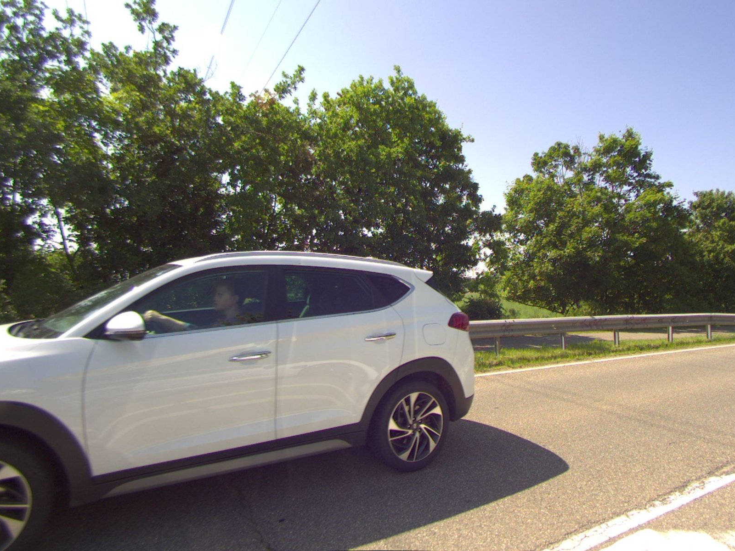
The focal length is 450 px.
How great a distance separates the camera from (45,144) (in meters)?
9.66

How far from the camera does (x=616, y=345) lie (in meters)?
10.1

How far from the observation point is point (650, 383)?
6.61m

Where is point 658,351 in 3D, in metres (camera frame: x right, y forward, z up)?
(6.32, 9.59, -1.59)

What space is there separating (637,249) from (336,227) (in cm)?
1881

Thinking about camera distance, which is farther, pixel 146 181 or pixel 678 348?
pixel 146 181

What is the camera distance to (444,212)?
576 inches

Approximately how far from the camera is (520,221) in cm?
2135

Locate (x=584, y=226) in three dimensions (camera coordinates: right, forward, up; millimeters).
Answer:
(9139, 18722, 2001)

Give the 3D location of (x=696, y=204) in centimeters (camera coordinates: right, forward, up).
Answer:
(1883, 2525, 392)

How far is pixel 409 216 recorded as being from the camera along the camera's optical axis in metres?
13.3

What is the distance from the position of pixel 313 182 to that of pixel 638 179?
17.2m

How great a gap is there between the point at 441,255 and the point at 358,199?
4042 millimetres

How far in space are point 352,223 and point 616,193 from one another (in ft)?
54.9

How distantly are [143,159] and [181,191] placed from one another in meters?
1.14

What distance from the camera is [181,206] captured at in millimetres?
11096

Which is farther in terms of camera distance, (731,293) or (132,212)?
(731,293)

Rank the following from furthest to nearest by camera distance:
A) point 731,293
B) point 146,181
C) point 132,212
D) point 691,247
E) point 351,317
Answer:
point 731,293 → point 691,247 → point 132,212 → point 146,181 → point 351,317

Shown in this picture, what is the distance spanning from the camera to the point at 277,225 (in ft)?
56.2

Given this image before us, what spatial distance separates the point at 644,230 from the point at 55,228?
23.7 m

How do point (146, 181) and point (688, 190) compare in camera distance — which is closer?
point (146, 181)

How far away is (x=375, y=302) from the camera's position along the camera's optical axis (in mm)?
3562

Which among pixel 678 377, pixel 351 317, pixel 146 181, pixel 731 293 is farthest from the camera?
pixel 731 293
